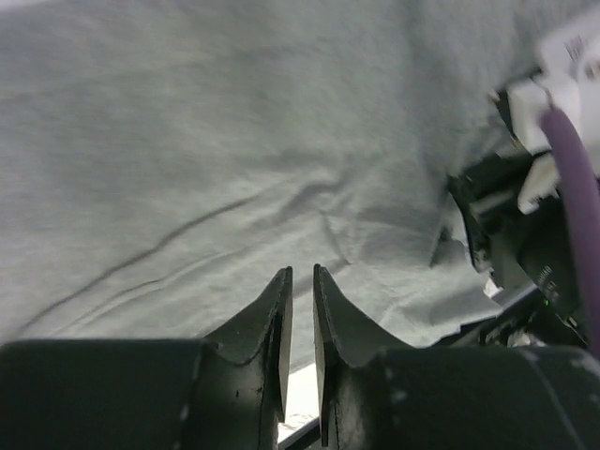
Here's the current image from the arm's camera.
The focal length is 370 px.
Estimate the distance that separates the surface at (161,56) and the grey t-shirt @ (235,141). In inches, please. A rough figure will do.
2
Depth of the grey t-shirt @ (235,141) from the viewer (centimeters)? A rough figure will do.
20
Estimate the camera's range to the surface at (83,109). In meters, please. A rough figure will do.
0.16
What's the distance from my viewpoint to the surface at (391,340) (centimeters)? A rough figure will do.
8
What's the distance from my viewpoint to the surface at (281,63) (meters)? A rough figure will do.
0.19
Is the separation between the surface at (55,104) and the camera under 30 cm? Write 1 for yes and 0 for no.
1
